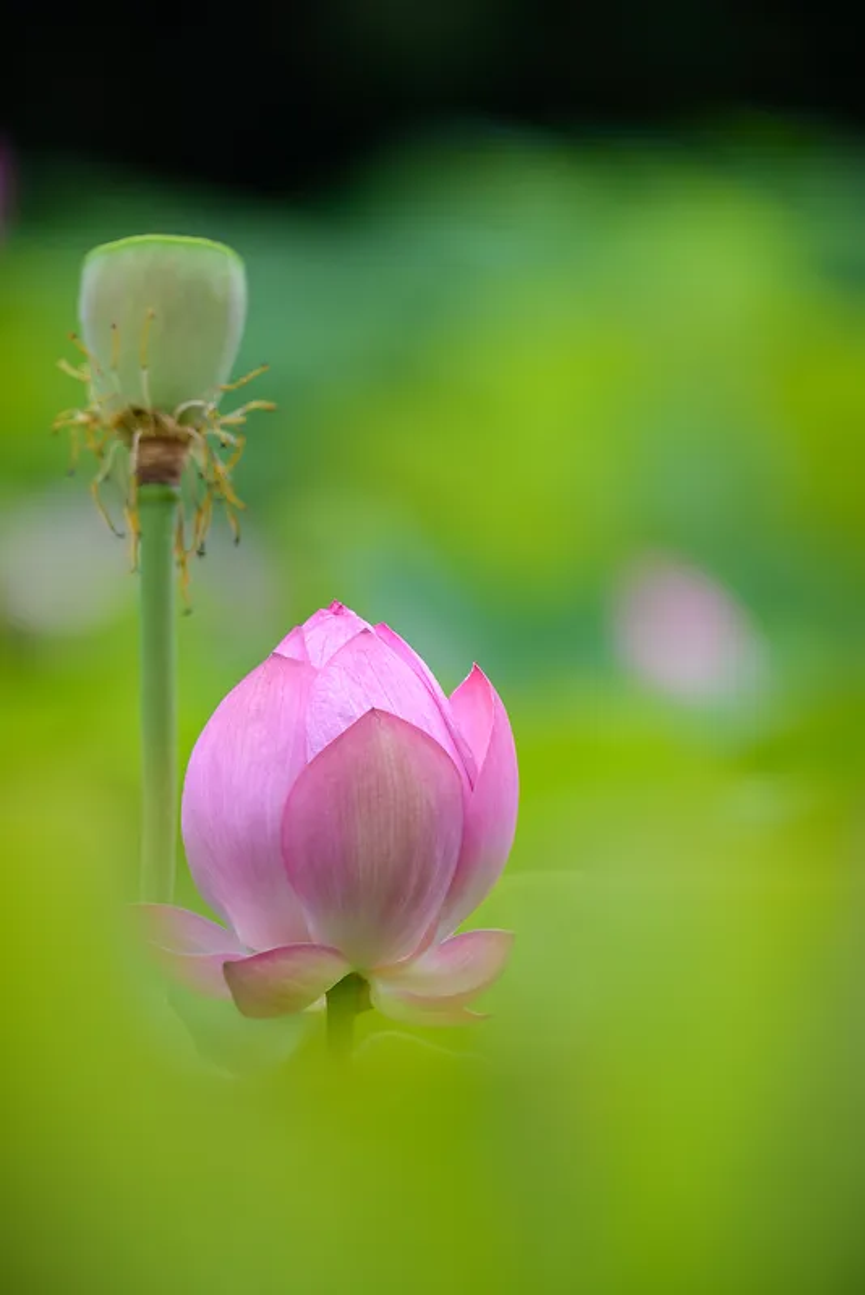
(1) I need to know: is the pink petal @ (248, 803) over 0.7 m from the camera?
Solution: No.
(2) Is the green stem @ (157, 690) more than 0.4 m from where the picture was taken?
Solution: Yes.
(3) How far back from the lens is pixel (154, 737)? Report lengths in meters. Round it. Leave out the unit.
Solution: 0.54
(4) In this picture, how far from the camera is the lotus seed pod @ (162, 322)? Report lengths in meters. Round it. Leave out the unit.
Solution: 0.54
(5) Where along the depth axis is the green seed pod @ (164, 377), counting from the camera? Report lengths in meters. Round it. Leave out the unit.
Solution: 0.56
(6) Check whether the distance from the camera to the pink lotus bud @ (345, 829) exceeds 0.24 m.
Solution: Yes.
